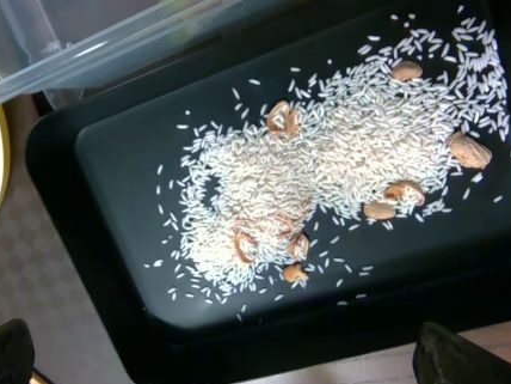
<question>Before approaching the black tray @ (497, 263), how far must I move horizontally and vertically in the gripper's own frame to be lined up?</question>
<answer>17.2 cm to the right, 5.6 cm down</answer>
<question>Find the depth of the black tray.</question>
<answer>23.8 cm</answer>
